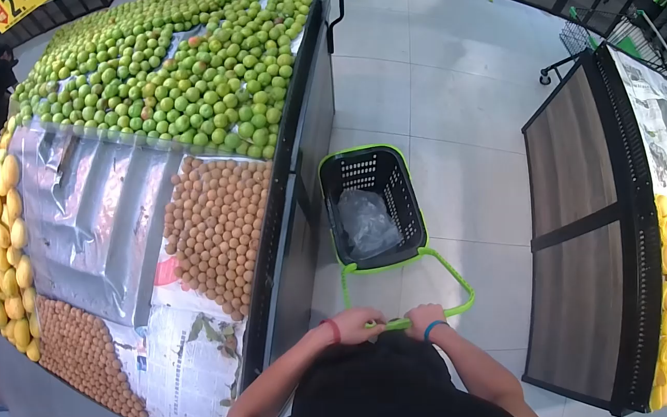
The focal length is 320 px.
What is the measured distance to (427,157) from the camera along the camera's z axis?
182.5 centimetres

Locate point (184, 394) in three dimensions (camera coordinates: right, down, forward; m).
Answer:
(-0.359, 0.452, 0.616)

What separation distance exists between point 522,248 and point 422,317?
1.286m

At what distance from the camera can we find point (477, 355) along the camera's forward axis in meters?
0.527

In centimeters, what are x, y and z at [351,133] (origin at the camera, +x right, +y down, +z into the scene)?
(10.9, -44.7, 186.6)

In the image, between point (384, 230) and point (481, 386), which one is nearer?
point (481, 386)

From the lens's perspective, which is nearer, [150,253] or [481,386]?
[481,386]

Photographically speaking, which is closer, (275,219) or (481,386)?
(481,386)

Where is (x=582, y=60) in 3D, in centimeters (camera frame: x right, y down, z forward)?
(128.2, -75.6, 113.2)

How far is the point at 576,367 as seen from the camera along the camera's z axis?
1006 millimetres

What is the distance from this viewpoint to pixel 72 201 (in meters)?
0.619

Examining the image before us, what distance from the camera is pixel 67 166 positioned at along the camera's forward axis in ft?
2.056

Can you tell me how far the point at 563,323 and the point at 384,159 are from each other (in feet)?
3.995

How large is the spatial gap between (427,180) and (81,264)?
1.697 m

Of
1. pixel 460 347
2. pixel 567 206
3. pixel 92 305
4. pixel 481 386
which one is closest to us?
pixel 481 386

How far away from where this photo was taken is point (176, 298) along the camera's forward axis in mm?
676

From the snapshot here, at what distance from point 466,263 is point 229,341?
141.1 centimetres

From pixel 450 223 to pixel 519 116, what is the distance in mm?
1003

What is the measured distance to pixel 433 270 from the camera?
1641mm

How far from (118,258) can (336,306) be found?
112.6 cm

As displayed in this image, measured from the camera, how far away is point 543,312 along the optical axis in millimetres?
1397

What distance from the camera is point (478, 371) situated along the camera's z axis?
1.607 feet

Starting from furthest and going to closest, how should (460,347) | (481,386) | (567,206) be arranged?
(567,206), (460,347), (481,386)
